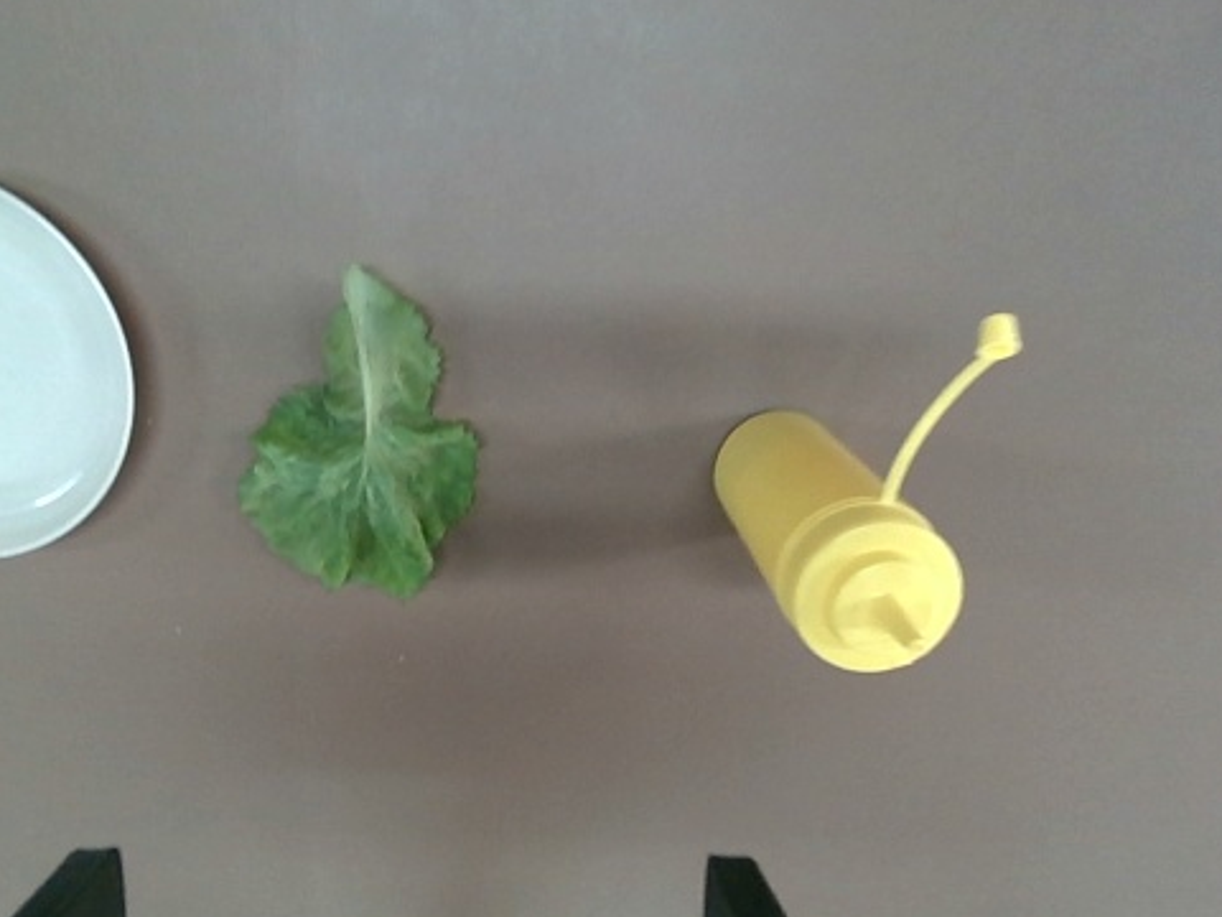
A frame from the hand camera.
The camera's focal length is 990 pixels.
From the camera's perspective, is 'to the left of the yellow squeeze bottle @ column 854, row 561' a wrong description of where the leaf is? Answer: no
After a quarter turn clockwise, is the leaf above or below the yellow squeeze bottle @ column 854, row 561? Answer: above
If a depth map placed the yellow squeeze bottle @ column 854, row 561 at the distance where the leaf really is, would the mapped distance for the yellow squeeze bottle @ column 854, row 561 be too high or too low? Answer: too high
